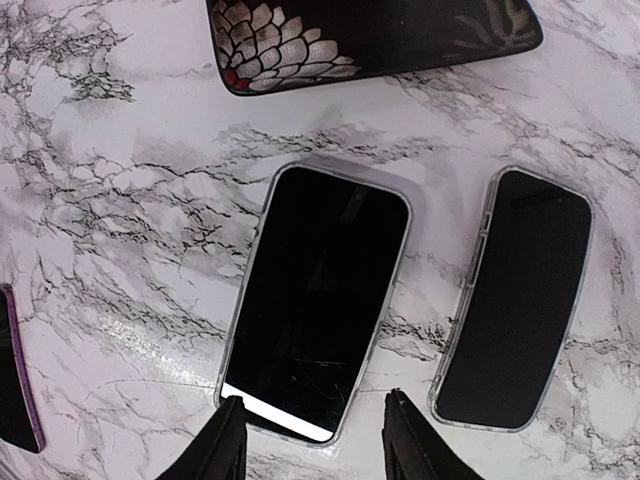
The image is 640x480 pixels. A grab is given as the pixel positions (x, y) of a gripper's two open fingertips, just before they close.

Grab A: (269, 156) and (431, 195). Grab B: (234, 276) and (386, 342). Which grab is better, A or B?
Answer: B

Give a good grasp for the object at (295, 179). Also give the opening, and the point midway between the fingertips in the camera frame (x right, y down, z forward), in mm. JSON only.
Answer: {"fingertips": [[229, 293], [387, 342]], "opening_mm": 90, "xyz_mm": [-2, 43, 181]}

